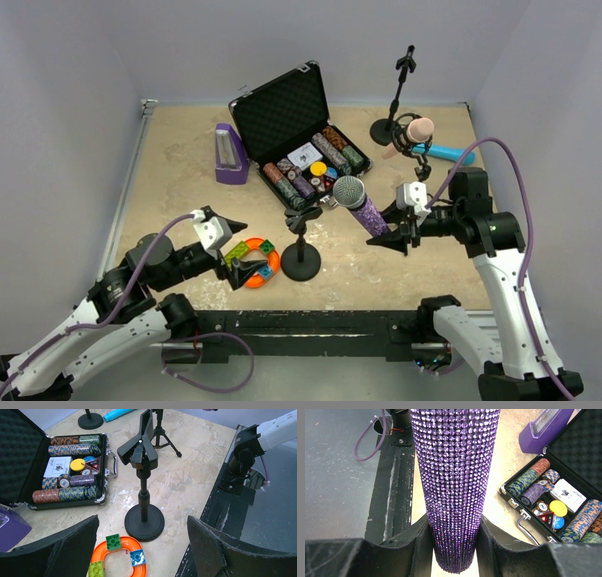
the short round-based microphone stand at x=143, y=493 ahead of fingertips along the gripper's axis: 4.4 inches.
